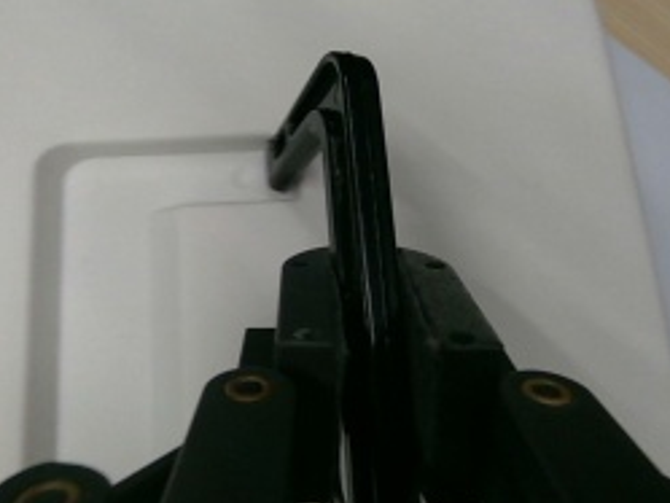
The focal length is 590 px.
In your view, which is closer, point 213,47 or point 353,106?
point 353,106

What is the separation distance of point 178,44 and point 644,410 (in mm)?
140

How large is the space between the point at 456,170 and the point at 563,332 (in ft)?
0.150

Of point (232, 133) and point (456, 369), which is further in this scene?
point (232, 133)

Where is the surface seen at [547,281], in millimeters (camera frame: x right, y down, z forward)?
(50, 7, 141)

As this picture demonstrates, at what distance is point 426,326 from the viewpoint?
0.075m

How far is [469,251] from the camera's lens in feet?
0.462

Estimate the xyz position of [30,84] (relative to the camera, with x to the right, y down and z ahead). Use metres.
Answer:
(-0.071, -0.039, 0.133)

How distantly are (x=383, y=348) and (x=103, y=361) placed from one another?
0.245 feet

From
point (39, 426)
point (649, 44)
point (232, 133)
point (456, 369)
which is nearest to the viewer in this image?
point (456, 369)

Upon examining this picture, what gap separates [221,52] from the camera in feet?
0.468

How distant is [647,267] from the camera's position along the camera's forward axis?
0.475 ft

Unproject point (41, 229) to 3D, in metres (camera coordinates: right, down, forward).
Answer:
(-0.066, -0.005, 0.127)

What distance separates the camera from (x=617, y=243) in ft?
0.476

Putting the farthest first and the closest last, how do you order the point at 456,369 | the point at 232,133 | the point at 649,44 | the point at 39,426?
the point at 649,44 > the point at 232,133 > the point at 39,426 > the point at 456,369

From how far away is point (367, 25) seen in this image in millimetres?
150

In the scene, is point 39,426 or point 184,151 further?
point 184,151

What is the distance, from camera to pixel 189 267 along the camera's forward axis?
5.21 inches

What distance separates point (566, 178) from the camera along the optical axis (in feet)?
0.483

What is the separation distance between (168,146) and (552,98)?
0.318 ft

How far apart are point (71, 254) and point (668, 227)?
167 mm

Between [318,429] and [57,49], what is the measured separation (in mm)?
114

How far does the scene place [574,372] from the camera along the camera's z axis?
13.8 cm
